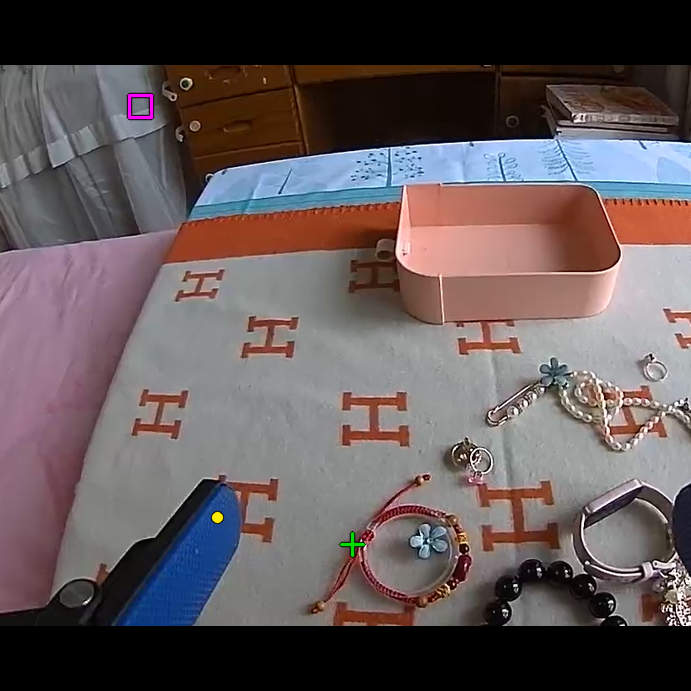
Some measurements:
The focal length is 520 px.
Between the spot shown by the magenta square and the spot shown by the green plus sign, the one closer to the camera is the spot shown by the green plus sign.
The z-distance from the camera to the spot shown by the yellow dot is 11 centimetres.
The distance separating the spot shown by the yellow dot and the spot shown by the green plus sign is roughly 20 centimetres.
